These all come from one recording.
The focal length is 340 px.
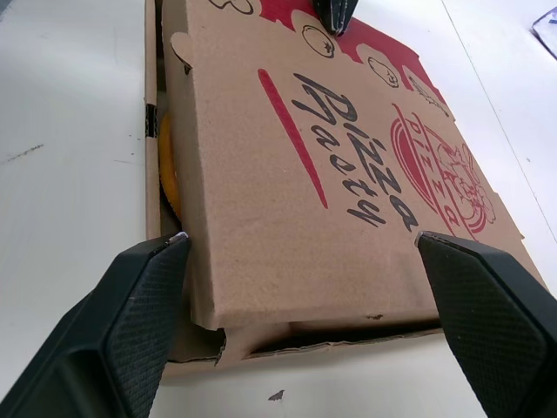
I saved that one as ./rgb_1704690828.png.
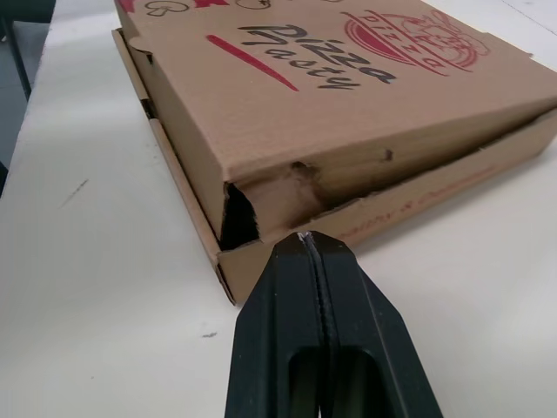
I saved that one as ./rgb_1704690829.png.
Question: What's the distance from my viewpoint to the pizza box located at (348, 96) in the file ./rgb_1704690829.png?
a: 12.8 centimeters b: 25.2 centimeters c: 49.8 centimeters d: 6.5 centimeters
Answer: a: 12.8 centimeters

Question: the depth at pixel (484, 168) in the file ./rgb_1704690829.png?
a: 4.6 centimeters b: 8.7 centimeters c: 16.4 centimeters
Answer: c: 16.4 centimeters

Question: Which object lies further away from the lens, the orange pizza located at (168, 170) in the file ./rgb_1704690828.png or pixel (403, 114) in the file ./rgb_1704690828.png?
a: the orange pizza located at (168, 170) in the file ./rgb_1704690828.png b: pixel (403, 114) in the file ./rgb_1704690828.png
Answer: b: pixel (403, 114) in the file ./rgb_1704690828.png

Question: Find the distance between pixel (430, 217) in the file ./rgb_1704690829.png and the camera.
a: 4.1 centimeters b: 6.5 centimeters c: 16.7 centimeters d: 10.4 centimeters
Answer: c: 16.7 centimeters

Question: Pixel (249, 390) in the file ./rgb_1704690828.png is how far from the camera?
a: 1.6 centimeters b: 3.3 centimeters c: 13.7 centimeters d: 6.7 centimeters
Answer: c: 13.7 centimeters

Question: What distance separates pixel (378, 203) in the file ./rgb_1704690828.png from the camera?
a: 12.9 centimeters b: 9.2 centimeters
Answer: a: 12.9 centimeters

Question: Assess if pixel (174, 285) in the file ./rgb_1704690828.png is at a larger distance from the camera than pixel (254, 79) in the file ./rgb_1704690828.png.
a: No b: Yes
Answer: a: No

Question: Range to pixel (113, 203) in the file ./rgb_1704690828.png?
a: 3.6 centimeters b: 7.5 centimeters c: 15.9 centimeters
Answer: c: 15.9 centimeters

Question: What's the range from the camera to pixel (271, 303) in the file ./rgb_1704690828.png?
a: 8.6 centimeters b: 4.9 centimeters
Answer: a: 8.6 centimeters

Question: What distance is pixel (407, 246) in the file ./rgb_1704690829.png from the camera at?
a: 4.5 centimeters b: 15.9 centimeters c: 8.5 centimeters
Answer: b: 15.9 centimeters

